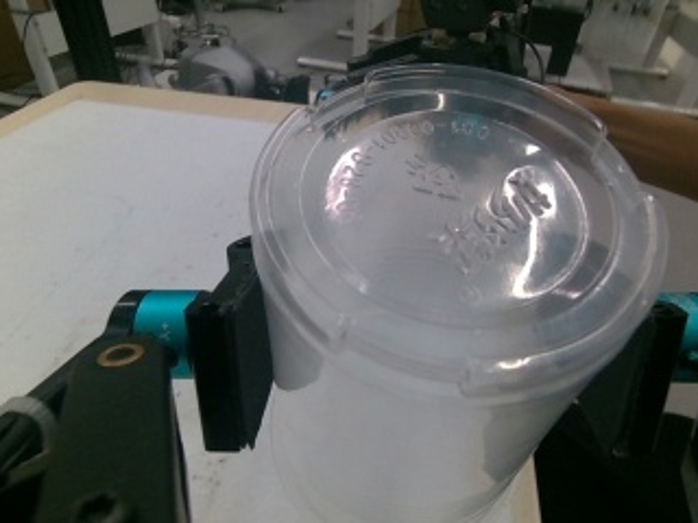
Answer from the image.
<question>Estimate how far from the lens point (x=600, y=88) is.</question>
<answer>That's 2.314 m.</answer>
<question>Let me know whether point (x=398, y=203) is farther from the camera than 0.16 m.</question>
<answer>no</answer>
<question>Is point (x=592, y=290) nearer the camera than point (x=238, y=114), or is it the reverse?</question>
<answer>Point (x=592, y=290) is closer.</answer>
